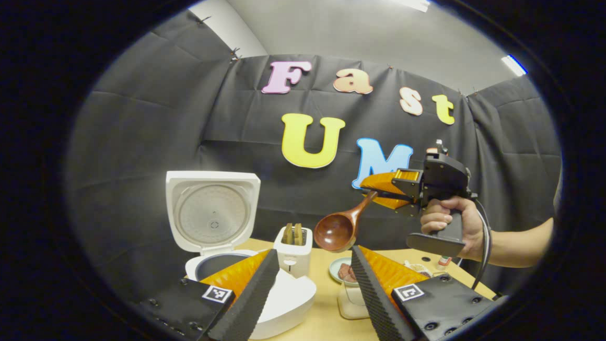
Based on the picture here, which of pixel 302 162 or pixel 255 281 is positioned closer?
pixel 255 281

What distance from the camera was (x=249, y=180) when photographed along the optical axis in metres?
0.43

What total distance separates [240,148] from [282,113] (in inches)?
13.88

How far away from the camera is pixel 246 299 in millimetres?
61

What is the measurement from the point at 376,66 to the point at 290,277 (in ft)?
4.64

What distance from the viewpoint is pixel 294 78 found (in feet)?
3.14

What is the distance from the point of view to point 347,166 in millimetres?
900

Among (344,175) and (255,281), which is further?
(344,175)

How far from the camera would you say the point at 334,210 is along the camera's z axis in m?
0.90

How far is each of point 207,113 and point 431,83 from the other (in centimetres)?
165.4

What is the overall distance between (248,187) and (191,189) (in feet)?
0.53

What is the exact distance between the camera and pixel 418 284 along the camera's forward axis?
0.05 metres

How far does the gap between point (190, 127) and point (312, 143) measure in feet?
2.50

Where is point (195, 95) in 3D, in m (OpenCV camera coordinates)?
(-0.682, -0.541, 0.787)

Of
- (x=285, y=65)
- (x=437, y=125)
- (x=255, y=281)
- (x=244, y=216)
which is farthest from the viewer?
(x=285, y=65)

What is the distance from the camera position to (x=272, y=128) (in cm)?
94.6

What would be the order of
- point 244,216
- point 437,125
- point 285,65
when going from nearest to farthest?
point 244,216 → point 437,125 → point 285,65

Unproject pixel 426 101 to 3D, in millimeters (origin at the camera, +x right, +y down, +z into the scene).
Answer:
(853, -571, 837)

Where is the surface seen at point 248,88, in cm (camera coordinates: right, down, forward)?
(-38.2, -64.5, 98.0)

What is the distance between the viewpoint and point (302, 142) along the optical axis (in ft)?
3.03

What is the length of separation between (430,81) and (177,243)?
5.713 feet

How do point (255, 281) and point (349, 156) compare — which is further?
point (349, 156)

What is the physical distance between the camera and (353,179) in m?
0.89
